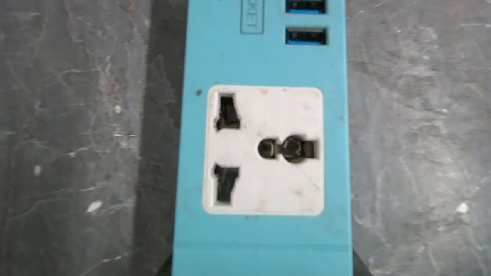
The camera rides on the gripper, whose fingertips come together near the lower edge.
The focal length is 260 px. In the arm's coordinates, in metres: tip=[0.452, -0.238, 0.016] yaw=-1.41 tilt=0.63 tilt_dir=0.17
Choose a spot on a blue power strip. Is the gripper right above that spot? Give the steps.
Blue power strip: at (265, 59)
Where the gripper would land: (262, 259)
Gap right in the picture ≈ 0.002 m
Gap up in the picture ≈ 0.060 m
Picture right, in the arm's axes = (cos(yaw), sin(yaw)) = (cos(-1.41), sin(-1.41)) = (0.160, -0.987)
Picture up, in the arm's axes = (-sin(yaw), cos(yaw)) = (0.987, 0.160)
Move = gap right × picture right + gap up × picture up = 0.002 × (0.160, -0.987) + 0.060 × (0.987, 0.160) = (0.060, 0.008) m
Goal = tip + move = (0.452, -0.238) + (0.060, 0.008) = (0.512, -0.230) m
Length of the move = √(0.060² + 0.008²) = 0.061 m
Lined up (within 0.02 m)? 0.061 ≥ 0.02, so no
